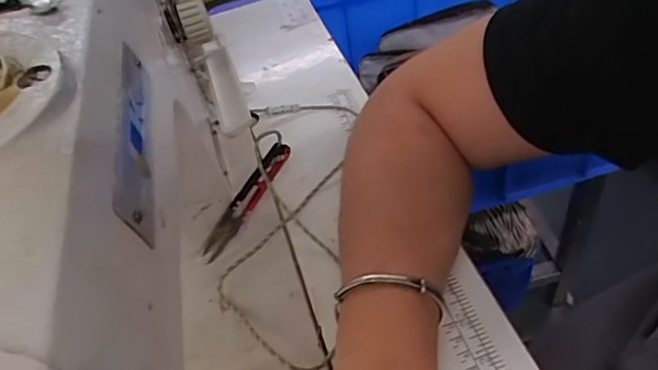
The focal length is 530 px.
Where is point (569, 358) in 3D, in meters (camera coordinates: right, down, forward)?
(0.207, 0.150, 0.461)

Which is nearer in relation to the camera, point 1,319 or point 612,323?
point 1,319

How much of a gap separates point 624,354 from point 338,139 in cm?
29.6

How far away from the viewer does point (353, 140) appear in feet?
1.21

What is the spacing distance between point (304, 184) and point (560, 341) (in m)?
0.27

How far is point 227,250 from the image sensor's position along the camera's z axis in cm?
39.8

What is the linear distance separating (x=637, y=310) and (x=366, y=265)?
0.30 m

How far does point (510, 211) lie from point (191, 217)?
0.53 metres

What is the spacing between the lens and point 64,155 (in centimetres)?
15.9

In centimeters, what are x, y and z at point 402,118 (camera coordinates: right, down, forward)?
(4.7, -4.3, 34.6)

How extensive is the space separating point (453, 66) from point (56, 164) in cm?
26.4

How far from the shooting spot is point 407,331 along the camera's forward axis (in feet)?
0.91

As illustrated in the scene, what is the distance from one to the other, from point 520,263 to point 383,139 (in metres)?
0.58

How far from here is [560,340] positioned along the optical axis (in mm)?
477

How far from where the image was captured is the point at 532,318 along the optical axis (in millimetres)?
1077

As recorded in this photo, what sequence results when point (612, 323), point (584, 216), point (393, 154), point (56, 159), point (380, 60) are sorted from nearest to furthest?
point (56, 159) → point (393, 154) → point (612, 323) → point (380, 60) → point (584, 216)

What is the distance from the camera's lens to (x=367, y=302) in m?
0.29

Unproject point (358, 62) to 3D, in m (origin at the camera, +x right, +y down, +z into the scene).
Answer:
(0.046, -0.187, 0.817)

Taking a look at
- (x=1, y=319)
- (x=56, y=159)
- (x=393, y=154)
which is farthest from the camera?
(x=393, y=154)

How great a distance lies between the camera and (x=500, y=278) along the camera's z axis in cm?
83.9

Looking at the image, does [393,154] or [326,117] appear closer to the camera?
[393,154]

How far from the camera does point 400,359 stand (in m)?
0.27

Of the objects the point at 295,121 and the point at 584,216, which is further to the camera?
the point at 584,216
